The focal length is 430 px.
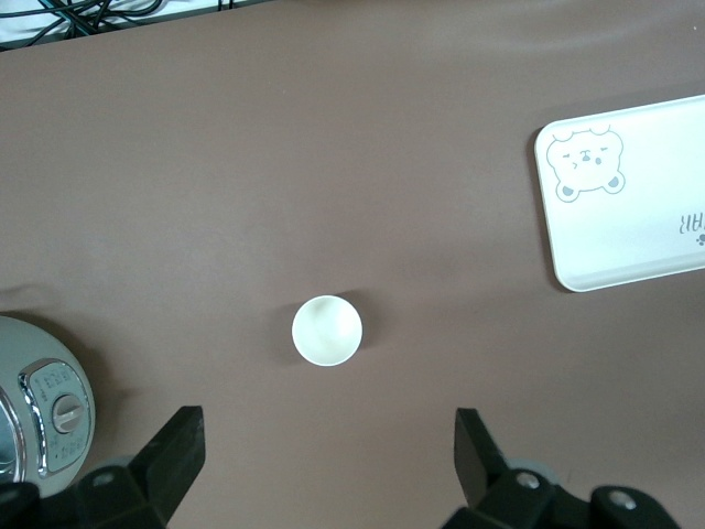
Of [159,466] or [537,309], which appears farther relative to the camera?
[537,309]

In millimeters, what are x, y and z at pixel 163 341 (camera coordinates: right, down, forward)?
(-246, 92, 544)

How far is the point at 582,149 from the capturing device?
55.0cm

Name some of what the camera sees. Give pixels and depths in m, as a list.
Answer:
- cup [326, 328]: 0.544 m

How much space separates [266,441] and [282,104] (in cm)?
43.3

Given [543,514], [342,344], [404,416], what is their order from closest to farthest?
1. [543,514]
2. [342,344]
3. [404,416]

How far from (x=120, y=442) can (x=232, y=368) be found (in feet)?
0.573

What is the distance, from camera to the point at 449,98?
1.788 feet

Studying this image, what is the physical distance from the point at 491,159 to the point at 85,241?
52.9cm

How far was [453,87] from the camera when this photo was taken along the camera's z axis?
545 mm

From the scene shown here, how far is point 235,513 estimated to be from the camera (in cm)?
55.5

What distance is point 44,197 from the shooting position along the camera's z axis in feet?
1.749

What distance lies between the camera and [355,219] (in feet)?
1.793

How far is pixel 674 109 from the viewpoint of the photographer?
21.72 inches

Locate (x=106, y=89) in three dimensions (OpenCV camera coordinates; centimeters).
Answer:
(-31.3, -22.5, 53.1)

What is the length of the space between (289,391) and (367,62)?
0.433 meters

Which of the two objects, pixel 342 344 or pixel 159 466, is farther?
pixel 342 344

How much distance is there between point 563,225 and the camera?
0.552 metres
